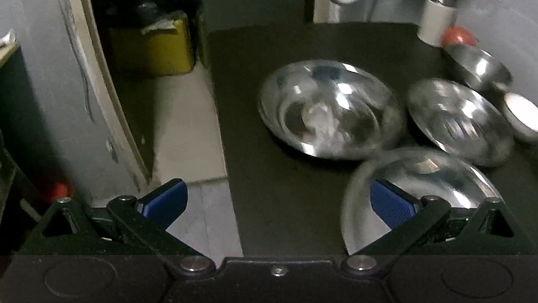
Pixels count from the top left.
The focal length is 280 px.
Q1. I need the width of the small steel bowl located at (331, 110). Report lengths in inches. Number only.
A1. 6.5

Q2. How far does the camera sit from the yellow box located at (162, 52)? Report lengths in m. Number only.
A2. 1.624

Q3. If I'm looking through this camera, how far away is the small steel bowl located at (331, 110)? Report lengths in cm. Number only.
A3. 33.3

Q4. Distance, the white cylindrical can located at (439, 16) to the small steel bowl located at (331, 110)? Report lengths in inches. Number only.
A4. 14.1

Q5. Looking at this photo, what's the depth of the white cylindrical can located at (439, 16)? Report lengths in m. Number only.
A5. 0.486

